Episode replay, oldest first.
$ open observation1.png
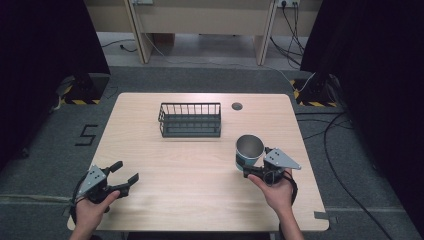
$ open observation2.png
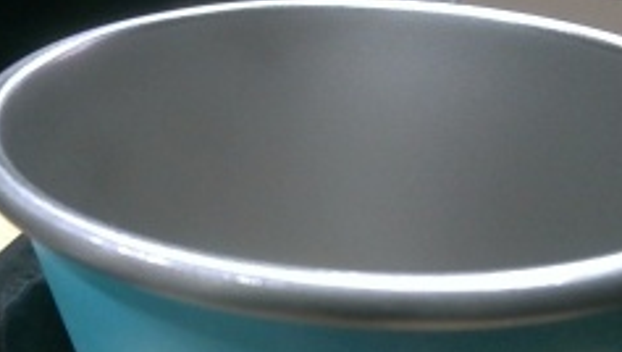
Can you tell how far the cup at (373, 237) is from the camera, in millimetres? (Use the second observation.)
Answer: 131
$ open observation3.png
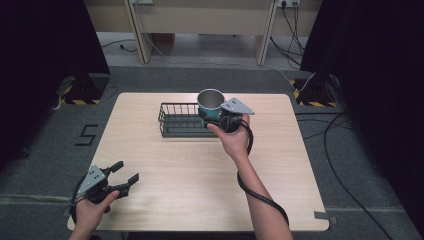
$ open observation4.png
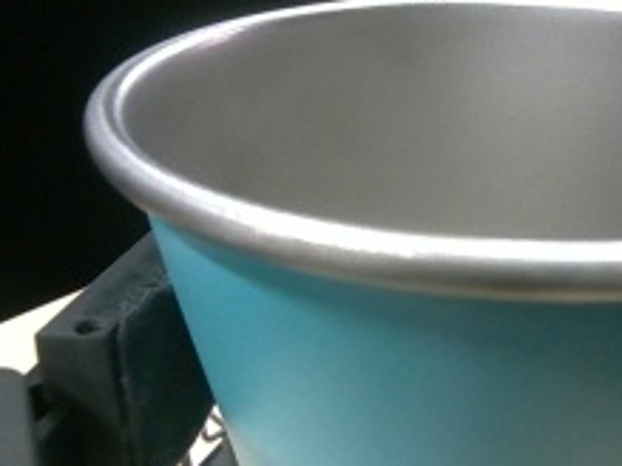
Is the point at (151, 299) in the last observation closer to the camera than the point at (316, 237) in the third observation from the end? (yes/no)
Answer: Yes.
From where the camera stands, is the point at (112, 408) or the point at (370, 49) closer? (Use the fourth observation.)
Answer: point at (112, 408)
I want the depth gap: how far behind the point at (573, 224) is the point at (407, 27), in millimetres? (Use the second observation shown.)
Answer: 26
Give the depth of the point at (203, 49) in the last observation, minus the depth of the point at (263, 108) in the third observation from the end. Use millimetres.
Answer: -32
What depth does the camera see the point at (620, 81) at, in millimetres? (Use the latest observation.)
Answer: 108
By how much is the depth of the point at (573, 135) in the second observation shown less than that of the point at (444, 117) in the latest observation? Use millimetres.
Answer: 38
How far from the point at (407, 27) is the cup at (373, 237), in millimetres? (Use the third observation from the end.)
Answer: 46
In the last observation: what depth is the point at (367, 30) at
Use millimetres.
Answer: 119
